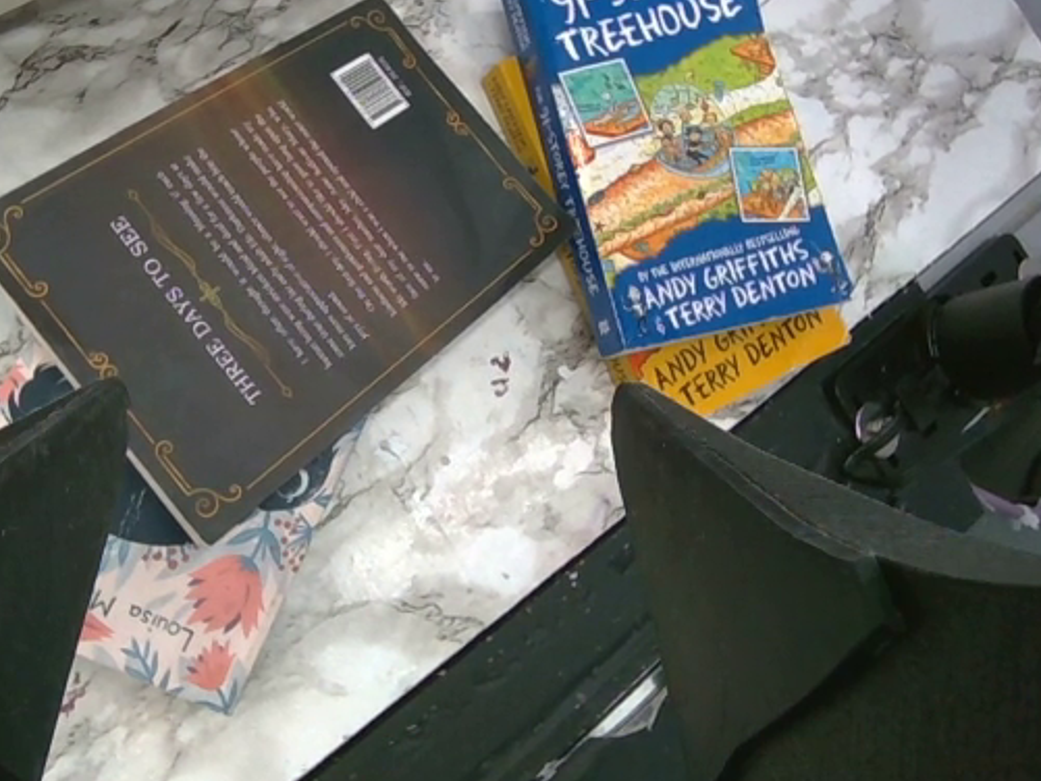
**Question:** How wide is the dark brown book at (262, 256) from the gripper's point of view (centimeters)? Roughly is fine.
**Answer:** around 14 cm

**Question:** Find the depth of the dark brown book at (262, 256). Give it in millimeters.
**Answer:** around 323 mm

